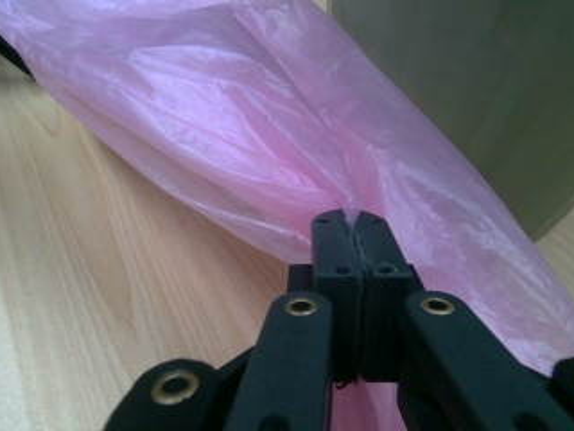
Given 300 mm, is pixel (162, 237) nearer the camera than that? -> Yep.
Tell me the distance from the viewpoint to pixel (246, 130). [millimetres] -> About 115 mm.
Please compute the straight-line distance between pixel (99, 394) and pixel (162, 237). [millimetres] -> About 74 mm.
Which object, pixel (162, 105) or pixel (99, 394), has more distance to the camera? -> Pixel (99, 394).
